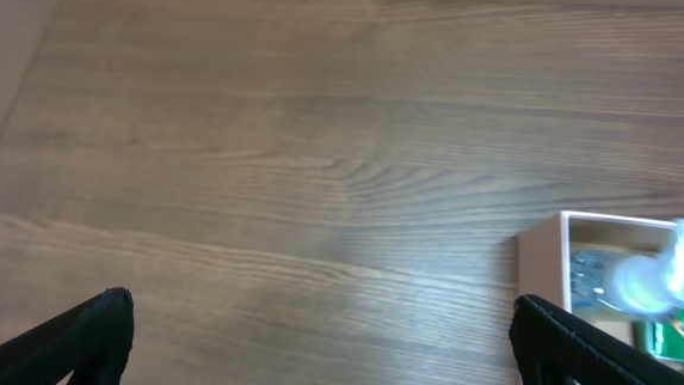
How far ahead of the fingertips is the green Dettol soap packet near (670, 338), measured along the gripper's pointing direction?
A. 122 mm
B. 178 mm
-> B
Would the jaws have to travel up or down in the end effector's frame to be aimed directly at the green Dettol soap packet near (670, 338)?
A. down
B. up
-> A
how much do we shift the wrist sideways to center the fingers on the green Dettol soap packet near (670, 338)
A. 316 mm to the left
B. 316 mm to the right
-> B
